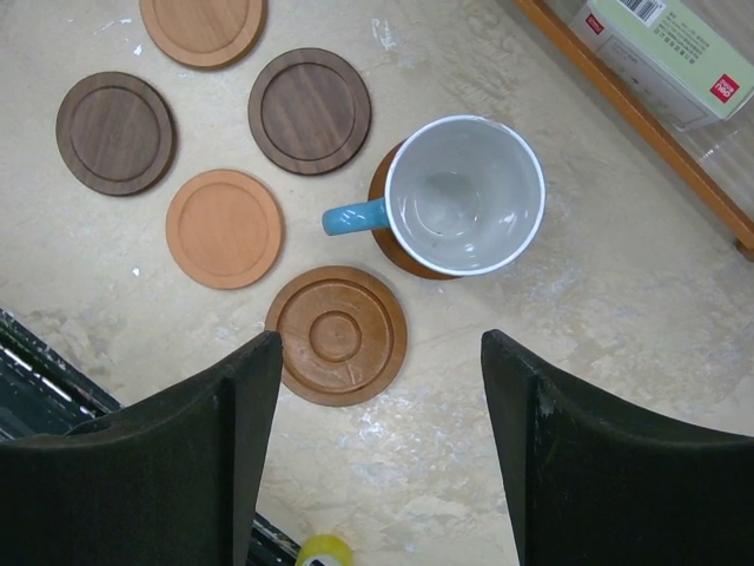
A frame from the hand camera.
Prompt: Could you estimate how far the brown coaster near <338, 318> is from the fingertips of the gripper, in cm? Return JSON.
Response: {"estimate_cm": 20.9}

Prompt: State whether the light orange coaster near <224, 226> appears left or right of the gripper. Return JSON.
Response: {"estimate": "left"}

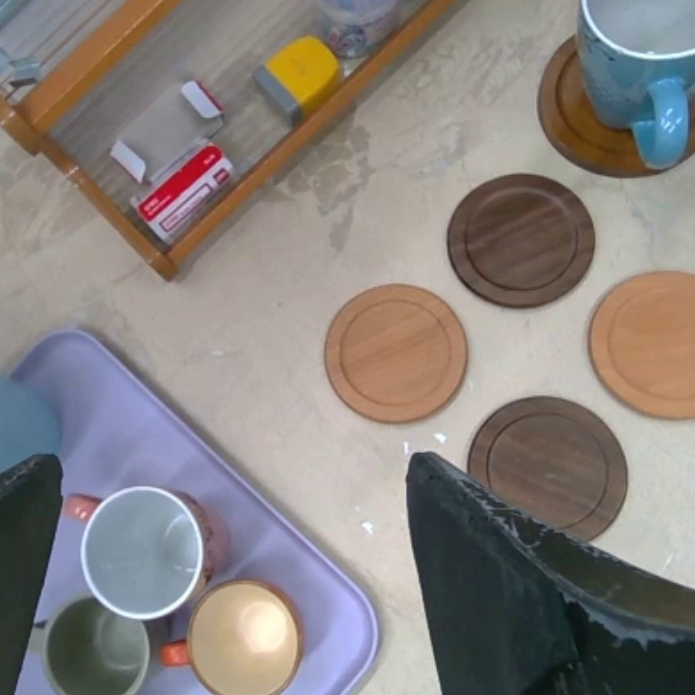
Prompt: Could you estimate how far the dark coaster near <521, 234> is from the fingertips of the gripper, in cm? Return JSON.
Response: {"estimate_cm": 35.3}

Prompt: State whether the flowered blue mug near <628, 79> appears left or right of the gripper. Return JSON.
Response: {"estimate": "right"}

